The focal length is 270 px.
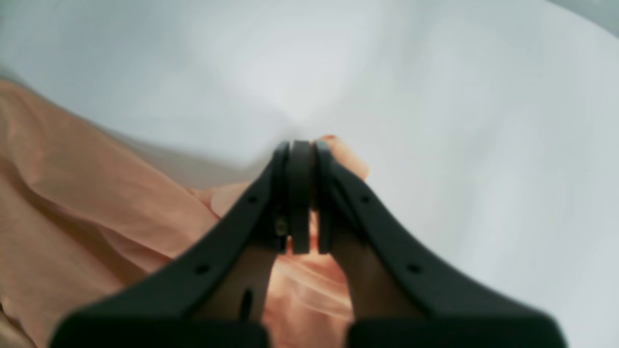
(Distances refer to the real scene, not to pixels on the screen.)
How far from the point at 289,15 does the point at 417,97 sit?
0.183 metres

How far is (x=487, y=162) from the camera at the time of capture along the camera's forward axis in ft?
0.848

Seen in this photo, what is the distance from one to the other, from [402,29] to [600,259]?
29.4 centimetres

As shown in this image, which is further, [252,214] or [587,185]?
[587,185]

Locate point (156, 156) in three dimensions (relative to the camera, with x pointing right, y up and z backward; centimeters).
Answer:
(-16.8, 1.9, -28.9)

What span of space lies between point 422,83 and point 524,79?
105mm

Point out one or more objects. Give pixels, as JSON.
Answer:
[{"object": "T-shirt", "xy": [97, 203]}]

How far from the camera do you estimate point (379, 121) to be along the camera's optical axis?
0.278 metres

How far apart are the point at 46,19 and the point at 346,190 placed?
51.4 centimetres

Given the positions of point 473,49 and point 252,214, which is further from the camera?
point 473,49

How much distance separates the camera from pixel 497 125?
0.267m

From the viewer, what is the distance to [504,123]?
26.7cm

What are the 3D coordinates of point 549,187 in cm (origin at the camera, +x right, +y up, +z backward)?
(22.5, -1.2, -24.8)

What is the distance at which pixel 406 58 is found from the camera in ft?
0.964

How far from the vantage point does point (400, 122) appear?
27.6cm

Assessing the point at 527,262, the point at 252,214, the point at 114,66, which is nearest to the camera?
the point at 252,214

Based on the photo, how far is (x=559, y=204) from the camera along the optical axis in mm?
243

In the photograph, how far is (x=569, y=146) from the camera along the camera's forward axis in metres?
0.255
